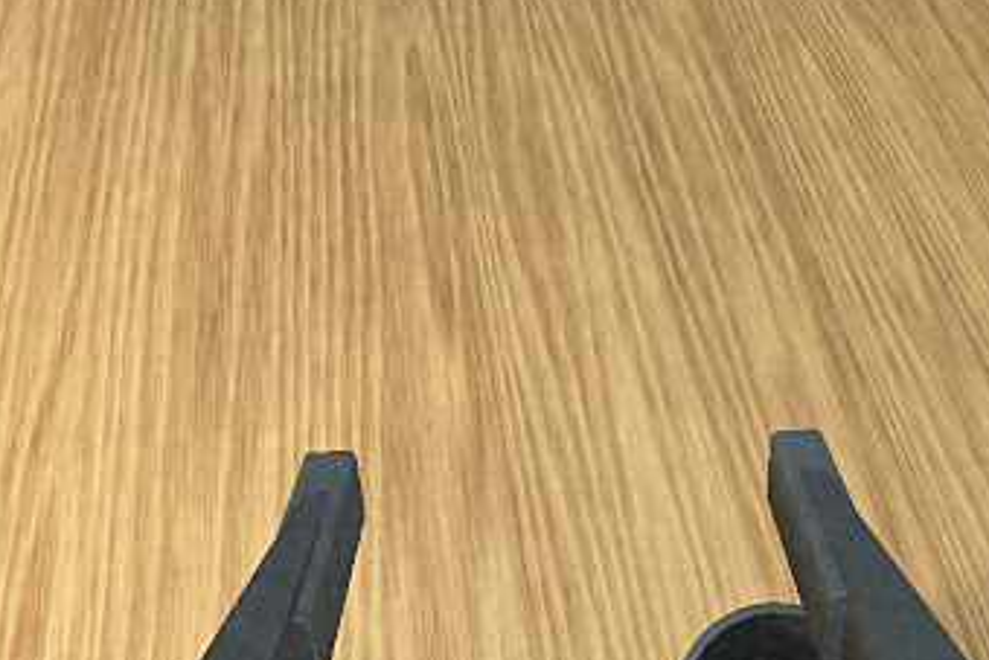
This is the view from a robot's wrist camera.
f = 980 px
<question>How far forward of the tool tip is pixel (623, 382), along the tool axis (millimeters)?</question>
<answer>around 220 mm</answer>
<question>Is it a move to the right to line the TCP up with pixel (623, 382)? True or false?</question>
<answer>true</answer>
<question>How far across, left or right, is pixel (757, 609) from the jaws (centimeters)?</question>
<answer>5.8 cm right</answer>
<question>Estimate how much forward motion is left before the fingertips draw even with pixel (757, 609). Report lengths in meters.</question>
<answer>around 0.059 m</answer>
